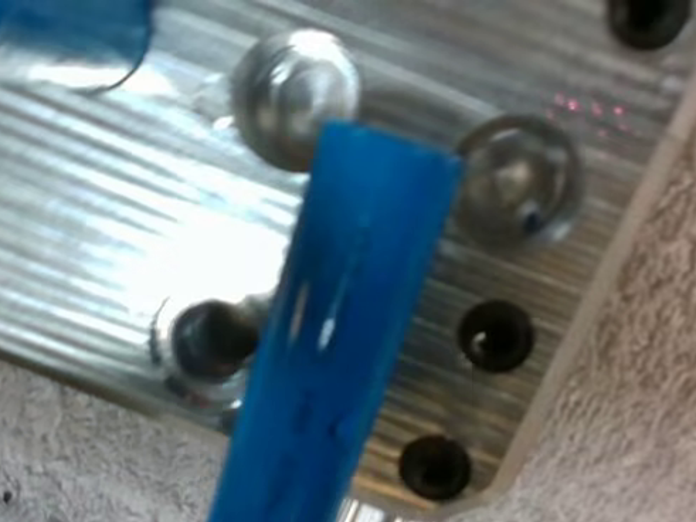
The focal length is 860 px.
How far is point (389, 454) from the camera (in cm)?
12.9
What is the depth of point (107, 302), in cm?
12.8
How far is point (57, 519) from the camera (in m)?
0.206
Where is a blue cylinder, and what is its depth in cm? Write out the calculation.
Location: (379, 195)
Endpoints: (260, 347), (385, 385)
Apparent size = sqrt((385 - 260)^2 + (385 - 347)^2) = 131 px
True size: about 1.7 cm
Distance = focal length * true size / apparent size = 860 * 1.7 / 131 = 11.2 cm
